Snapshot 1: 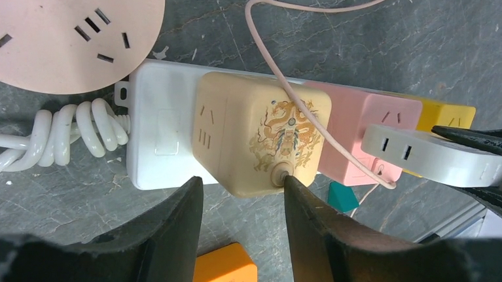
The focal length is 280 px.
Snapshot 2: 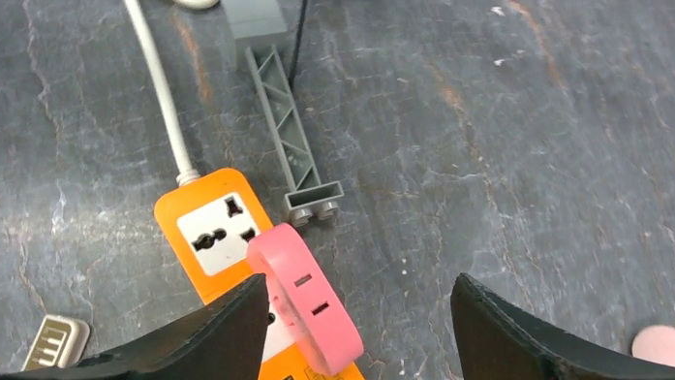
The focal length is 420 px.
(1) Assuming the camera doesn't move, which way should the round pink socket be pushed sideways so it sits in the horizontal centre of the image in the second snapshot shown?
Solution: left
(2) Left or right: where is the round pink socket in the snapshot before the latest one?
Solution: left
